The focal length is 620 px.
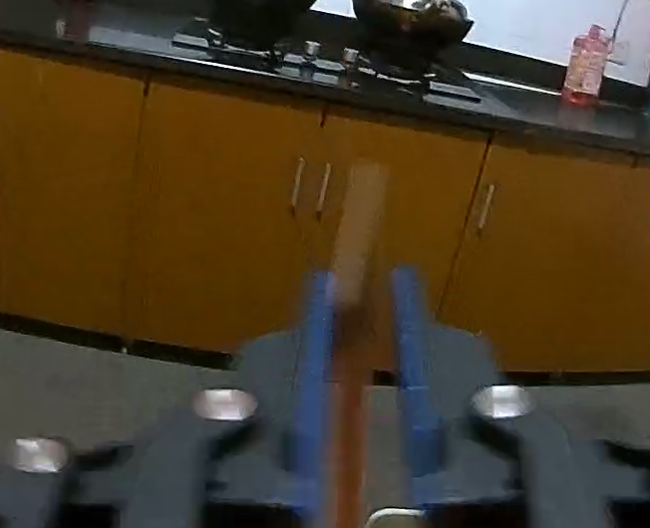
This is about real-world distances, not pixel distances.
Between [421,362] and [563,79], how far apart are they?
1.972m

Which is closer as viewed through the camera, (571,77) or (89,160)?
(89,160)

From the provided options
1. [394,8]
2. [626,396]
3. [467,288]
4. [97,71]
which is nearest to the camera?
[97,71]

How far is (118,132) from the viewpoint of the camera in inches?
47.93

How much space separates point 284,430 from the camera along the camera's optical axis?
0.083 m

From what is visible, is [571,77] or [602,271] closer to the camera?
[602,271]

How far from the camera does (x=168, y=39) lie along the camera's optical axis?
130.2cm

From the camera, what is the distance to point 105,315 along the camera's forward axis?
142.8cm

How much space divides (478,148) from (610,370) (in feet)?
2.862

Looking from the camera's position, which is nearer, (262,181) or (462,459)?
(462,459)

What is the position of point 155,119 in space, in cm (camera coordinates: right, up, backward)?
(-35.4, 28.9, -121.4)

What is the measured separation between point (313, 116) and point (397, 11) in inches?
14.80

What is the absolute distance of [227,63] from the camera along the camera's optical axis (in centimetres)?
120.3

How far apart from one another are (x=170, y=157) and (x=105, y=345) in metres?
0.548

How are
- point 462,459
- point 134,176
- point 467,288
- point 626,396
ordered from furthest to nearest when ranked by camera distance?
point 626,396 → point 467,288 → point 134,176 → point 462,459

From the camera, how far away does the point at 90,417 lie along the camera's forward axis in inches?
49.92

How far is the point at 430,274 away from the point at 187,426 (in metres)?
1.403

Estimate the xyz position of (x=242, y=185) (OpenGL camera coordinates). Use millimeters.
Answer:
(-176, 164, -1302)

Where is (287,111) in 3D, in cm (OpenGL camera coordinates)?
(-7.8, 31.3, -123.7)

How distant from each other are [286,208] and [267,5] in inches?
18.34

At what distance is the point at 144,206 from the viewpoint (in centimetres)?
130.3

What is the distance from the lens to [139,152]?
1.245 m

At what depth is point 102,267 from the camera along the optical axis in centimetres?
136.5
